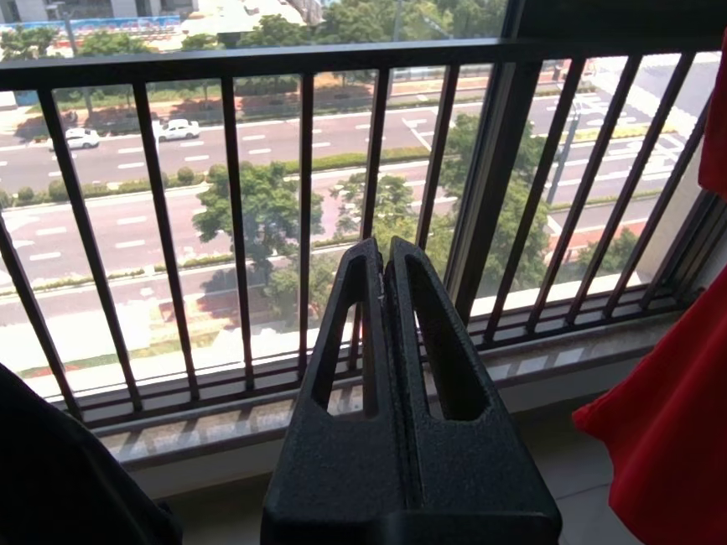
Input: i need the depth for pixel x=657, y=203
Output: 1.383 m
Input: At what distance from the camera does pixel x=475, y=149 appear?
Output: 1.070 m
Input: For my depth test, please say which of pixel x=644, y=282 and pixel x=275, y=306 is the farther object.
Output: pixel x=644, y=282
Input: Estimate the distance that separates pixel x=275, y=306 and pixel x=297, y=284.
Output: 0.069 m
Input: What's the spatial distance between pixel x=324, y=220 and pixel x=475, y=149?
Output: 0.320 m
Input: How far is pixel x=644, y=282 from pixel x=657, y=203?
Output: 0.291 m
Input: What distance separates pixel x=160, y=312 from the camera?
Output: 1.077 m
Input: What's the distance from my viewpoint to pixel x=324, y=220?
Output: 1.066 m
